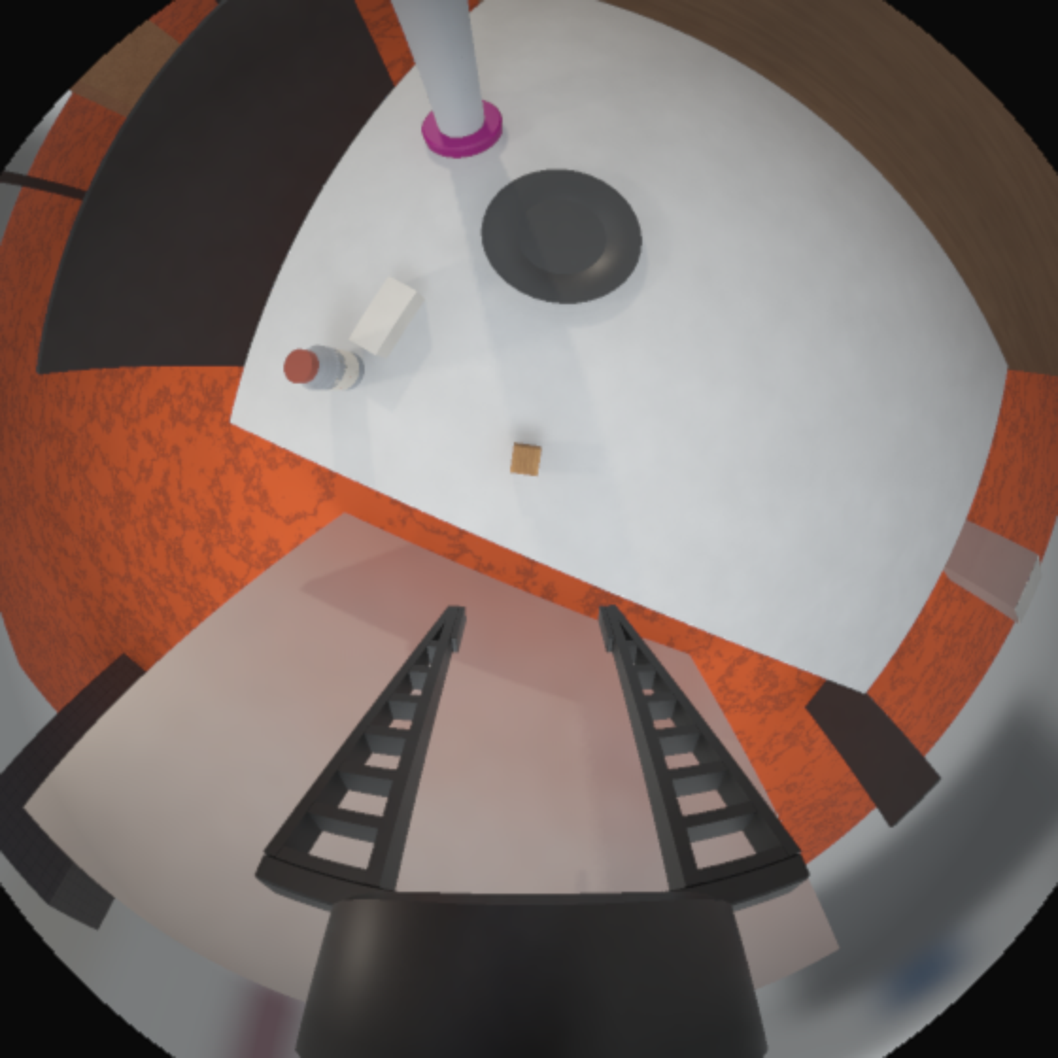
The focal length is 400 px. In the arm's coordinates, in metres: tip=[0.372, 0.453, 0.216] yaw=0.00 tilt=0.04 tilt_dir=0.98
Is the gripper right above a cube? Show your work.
Cube: at (526, 460)
Spot straight below the gripper: (526, 474)
Gap right in the image ≈ 0.000 m
Gap up in the image ≈ 0.015 m
Image right, in the arm's axes = (cos(yaw), sin(yaw)) = (cos(0.00), sin(0.00)) = (1.000, 0.000)
Image up, in the arm's axes = (-sin(yaw), cos(yaw)) = (0.000, 1.000)
Move = gap right * image right + gap up * image up = 0.000 * (1.000, 0.000) + 0.015 * (0.000, 1.000) = (0.000, 0.015) m
New position = tip + move = (0.372, 0.453) + (0.000, 0.015) = (0.372, 0.468) m
Length of the move = sqrt(0.000^2 + 0.015^2) = 0.015 m
Lined up (within 0.02 m)? 0.015 < 0.02, so yes
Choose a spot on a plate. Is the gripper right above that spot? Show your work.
Plate: at (562, 237)
Spot straight below the gripper: (526, 474)
Gap right in the image ≈ 0.038 m
Gap up in the image ≈ 0.251 m
Image right, in the arm's axes = (cos(yaw), sin(yaw)) = (cos(0.00), sin(0.00)) = (1.000, 0.000)
Image up, in the arm's axes = (-sin(yaw), cos(yaw)) = (0.000, 1.000)
Move = gap right * image right + gap up * image up = 0.038 * (1.000, 0.000) + 0.251 * (0.000, 1.000) = (0.038, 0.251) m
New position = tip + move = (0.372, 0.453) + (0.038, 0.251) = (0.410, 0.704) m
Length of the move = sqrt(0.038^2 + 0.251^2) = 0.254 m
Lined up (within 0.02 m)? 0.254 >= 0.02, so no
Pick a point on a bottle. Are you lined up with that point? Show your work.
Bottle: at (324, 369)
Spot straight below the gripper: (526, 474)
Gap right in the image ≈ -0.176 m
Gap up in the image ≈ 0.111 m
Image right, in the arm's axes = (cos(yaw), sin(yaw)) = (cos(0.00), sin(0.00)) = (1.000, 0.000)
Image up, in the arm's axes = (-sin(yaw), cos(yaw)) = (0.000, 1.000)
Move = gap right * image right + gap up * image up = -0.176 * (1.000, 0.000) + 0.111 * (0.000, 1.000) = (-0.176, 0.111) m
New position = tip + move = (0.372, 0.453) + (-0.176, 0.111) = (0.196, 0.564) m
Length of the move = sqrt((-0.176)^2 + 0.111^2) = 0.208 m
Lined up (within 0.02 m)? 0.208 >= 0.02, so no
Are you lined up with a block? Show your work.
Block: at (386, 318)
Spot straight below the gripper: (526, 474)
Gap right in the image ≈ -0.133 m
Gap up in the image ≈ 0.160 m
Image right, in the arm's axes = (cos(yaw), sin(yaw)) = (cos(0.00), sin(0.00)) = (1.000, 0.000)
Image up, in the arm's axes = (-sin(yaw), cos(yaw)) = (0.000, 1.000)
Move = gap right * image right + gap up * image up = -0.133 * (1.000, 0.000) + 0.160 * (0.000, 1.000) = (-0.133, 0.160) m
New position = tip + move = (0.372, 0.453) + (-0.133, 0.160) = (0.239, 0.613) m
Length of the move = sqrt((-0.133)^2 + 0.160^2) = 0.208 m
Lined up (within 0.02 m)? 0.208 >= 0.02, so no
